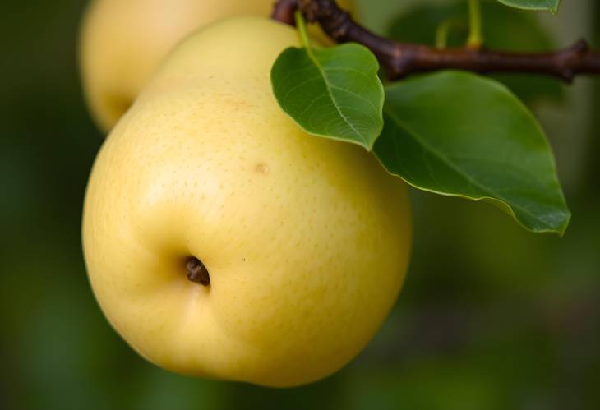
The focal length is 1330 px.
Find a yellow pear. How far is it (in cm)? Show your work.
Position in the image: (241, 222)
Endpoints: (164, 62), (315, 380)
Size in pixels = sqrt((315 - 164)**2 + (380 - 62)**2) = 352 px
Real size ~ 7.5 cm
Distance from the camera = focal length * real size / size in pixels = 1330 * 7.5 / 352 = 28.3 cm
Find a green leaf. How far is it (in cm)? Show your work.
Position in the image: (473, 146)
Endpoints: (385, 97), (570, 214)
Size in pixels = sqrt((570 - 385)**2 + (214 - 97)**2) = 219 px
Real size ~ 5.1 cm
Distance from the camera = focal length * real size / size in pixels = 1330 * 5.1 / 219 = 31.0 cm
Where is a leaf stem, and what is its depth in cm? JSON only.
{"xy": [302, 29], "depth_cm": 30.8}
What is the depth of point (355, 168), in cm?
28.5
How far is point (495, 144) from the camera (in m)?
0.310
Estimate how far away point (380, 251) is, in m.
0.287
